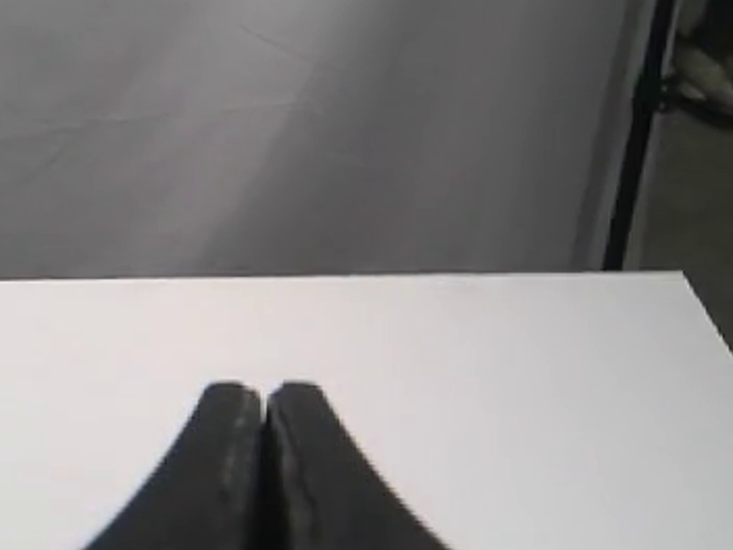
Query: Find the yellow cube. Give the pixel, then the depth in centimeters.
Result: I can't see the yellow cube here.
Query: At which pixel can you see a dark stand pole, and how far away, in centimeters?
Result: (665,15), 106.6 centimeters
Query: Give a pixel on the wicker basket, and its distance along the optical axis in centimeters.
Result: I'd need a view that shows the wicker basket, and this one doesn't.
Query: Find the distance between the spot at (327,211) and the camera. Tell me briefly.
Result: Looks like 115.7 centimeters.
Query: closer to camera: the spot at (38,548) or the spot at (44,130)? Tell me briefly.
Result: I'd say the spot at (38,548).
